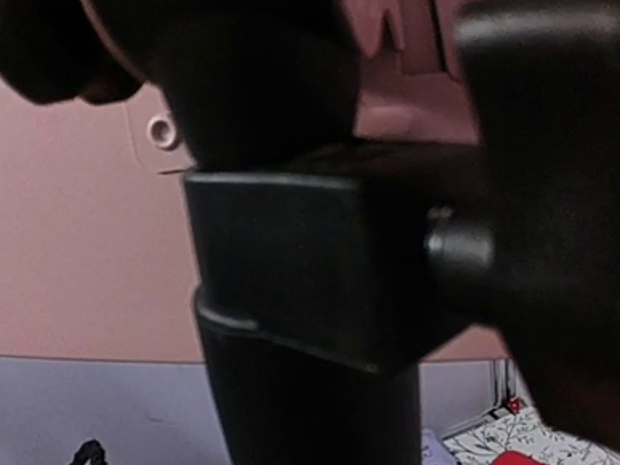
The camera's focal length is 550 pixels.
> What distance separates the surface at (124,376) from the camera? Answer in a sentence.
It's roughly 66.0 centimeters from the lens.
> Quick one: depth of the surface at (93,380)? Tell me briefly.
Roughly 65.0 centimeters from the viewpoint.
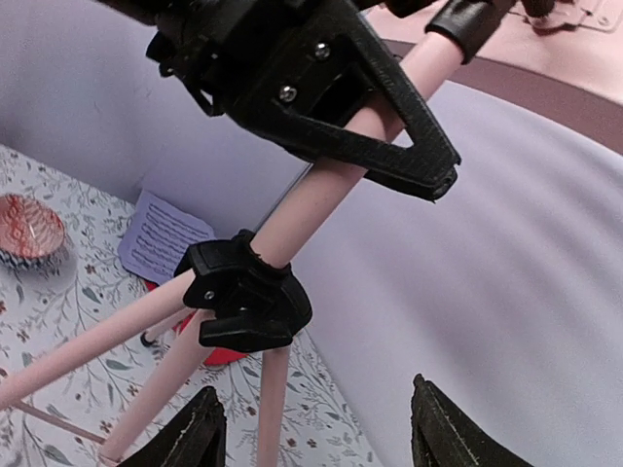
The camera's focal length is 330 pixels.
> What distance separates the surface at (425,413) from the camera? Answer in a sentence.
It's roughly 8.0 centimeters from the lens.
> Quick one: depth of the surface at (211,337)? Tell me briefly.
Roughly 11.1 centimeters from the viewpoint.
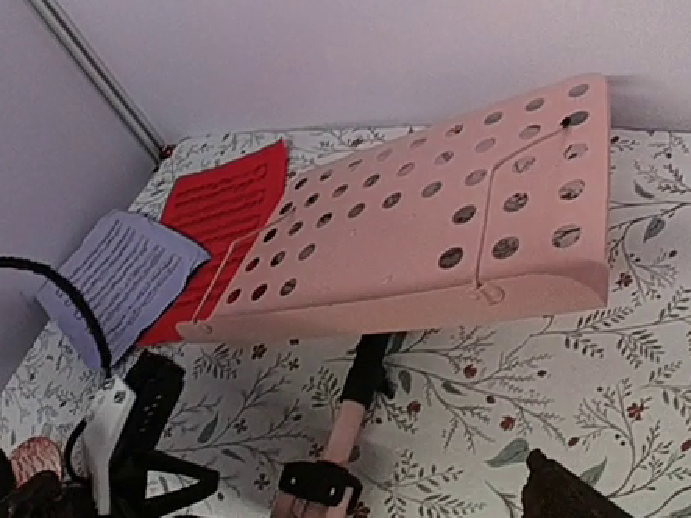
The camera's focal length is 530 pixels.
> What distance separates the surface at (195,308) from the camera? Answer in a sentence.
It's roughly 58.4 centimeters from the lens.
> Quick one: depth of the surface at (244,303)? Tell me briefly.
Roughly 51.1 centimeters from the viewpoint.
